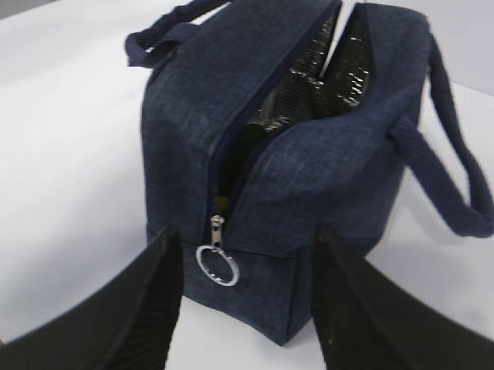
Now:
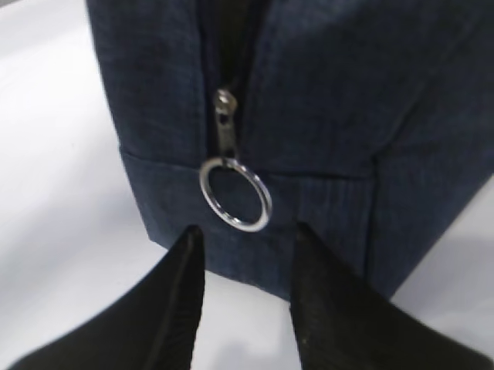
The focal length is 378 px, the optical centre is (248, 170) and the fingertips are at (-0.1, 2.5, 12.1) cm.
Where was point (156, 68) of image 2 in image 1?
[180, 197]
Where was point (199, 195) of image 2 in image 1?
[194, 259]
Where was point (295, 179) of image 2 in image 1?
[253, 256]
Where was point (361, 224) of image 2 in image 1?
[290, 281]
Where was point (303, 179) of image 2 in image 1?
[258, 256]
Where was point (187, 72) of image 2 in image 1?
[198, 202]
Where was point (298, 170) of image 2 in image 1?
[255, 252]
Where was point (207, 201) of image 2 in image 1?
[199, 264]
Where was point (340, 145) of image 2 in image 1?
[277, 244]
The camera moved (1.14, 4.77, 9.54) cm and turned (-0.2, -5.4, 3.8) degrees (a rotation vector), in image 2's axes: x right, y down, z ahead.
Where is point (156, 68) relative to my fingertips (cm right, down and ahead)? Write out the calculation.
In image 1: (180, 197)
Lens distortion: small
Corrected for the turn = (180, 197) rotated by (0.2, 5.4, -3.8) degrees = (218, 199)
Shift in y = 199 - 68 = 131 px
Pixels from centre = 199 - 170 = 29 px
Depth = (focal length * move down - pixels from centre * move ahead) / shift = (378 * 4.77 - 29 * 9.54) / 131 = (1803.06 - 276.66) / 131 = 1526.4 / 131 = 11.7 cm
Right of the camera = (x - centre x) * depth / focal length = (156 - 248) * 11.7 / 378 = -2.8 cm
Down from the camera = (y - centre y) * depth / focal length = (68 - 170) * 11.7 / 378 = -3.2 cm
From the fingertips = (right, down, depth) - fingertips = (-2.8, -3.2, 11.7) - (-0.1, 2.5, 12.1) = (-2.7, -5.7, -0.4) cm
Between the fingers? no
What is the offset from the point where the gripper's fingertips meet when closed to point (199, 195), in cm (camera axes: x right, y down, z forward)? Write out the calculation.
In image 1: (194, 259)
Lens distortion: small
Corrected for the turn = (194, 259) rotated by (0.2, 5.4, -3.8) degrees = (236, 259)
Shift in y = 259 - 195 = 64 px
Pixels from centre = 259 - 170 = 89 px
Depth = (focal length * move down - pixels from centre * move ahead) / shift = (378 * 4.77 - 89 * 9.54) / 64 = (1803.06 - 849.06) / 64 = 954 / 64 = 14.9 cm
Right of the camera = (x - centre x) * depth / focal length = (199 - 248) * 14.9 / 378 = -1.9 cm
Down from the camera = (y - centre y) * depth / focal length = (195 - 170) * 14.9 / 378 = 1.0 cm
From the fingertips = (right, down, depth) - fingertips = (-1.9, 1.0, 14.9) - (-0.1, 2.5, 12.1) = (-1.8, -1.5, 2.8) cm
Between the fingers? no
